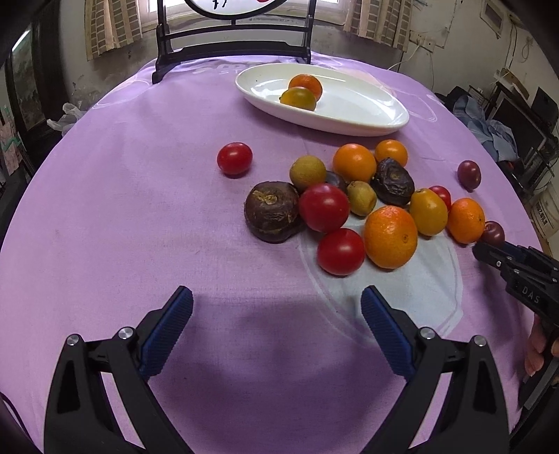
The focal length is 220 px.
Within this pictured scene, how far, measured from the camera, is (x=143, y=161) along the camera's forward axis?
0.184 metres

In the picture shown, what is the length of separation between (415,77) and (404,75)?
655 millimetres

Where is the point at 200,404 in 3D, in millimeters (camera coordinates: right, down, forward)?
(-44, 100, 87)

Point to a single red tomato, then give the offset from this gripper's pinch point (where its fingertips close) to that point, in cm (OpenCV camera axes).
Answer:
[234, 158], offset (-3.4, -9.4, 3.7)

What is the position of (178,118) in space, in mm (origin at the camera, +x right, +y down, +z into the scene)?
(-127, -146, 231)

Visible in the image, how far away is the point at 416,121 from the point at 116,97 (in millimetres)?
576

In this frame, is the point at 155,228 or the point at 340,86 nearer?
the point at 155,228

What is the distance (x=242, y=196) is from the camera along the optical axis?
0.169 metres

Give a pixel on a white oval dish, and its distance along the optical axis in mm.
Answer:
(367,118), 258 mm

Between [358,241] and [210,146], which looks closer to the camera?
[358,241]

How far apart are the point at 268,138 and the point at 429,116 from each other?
1.226 ft

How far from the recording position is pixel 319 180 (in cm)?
13.6

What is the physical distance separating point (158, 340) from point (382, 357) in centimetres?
12.6

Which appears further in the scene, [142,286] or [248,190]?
[248,190]

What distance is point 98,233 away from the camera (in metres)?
0.138

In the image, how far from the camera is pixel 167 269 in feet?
0.428

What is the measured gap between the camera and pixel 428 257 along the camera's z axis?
5.89 inches

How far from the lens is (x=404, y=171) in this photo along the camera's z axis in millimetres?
173

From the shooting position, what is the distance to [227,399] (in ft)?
0.298

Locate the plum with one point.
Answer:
(493, 233)
